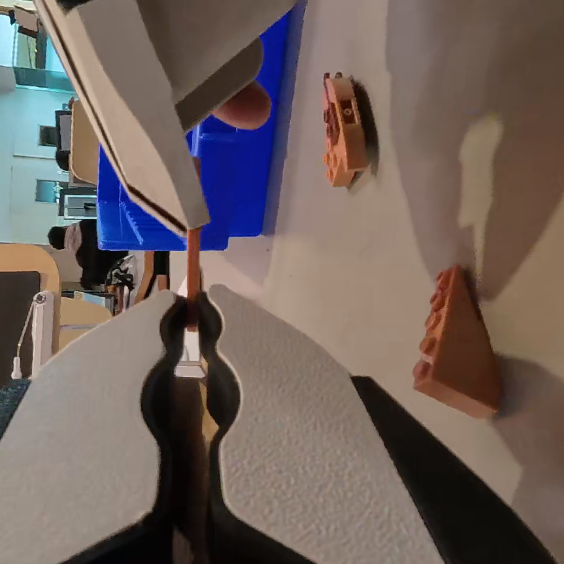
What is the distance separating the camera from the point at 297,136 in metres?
0.296

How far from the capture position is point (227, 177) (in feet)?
1.020

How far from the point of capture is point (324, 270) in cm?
25.3

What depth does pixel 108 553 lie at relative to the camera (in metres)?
0.061

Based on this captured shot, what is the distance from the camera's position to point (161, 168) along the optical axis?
0.127 m

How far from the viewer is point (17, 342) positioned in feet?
1.778

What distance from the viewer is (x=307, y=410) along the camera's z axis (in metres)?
0.088

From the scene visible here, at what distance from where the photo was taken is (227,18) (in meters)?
0.129
